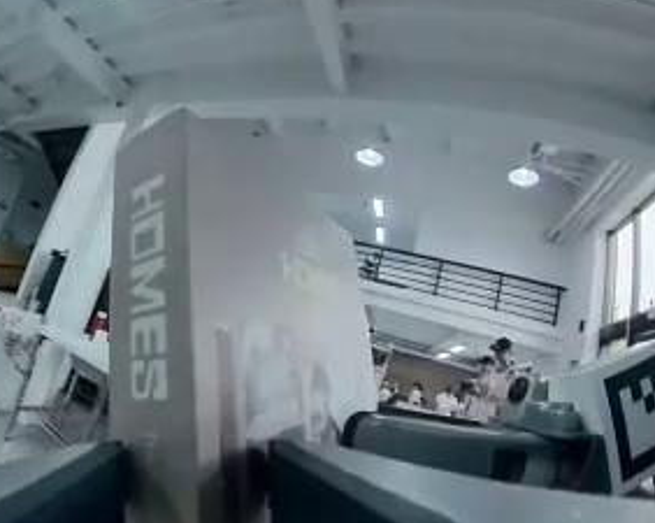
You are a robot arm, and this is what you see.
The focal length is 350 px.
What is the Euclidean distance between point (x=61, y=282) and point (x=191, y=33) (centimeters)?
196.6 centimeters

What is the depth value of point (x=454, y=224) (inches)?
305.9 inches

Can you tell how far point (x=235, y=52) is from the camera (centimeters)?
209.3 centimeters

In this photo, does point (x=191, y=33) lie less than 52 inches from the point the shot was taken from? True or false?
False

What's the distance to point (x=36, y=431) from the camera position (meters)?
1.644 meters

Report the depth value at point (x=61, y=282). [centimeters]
194.1 centimeters

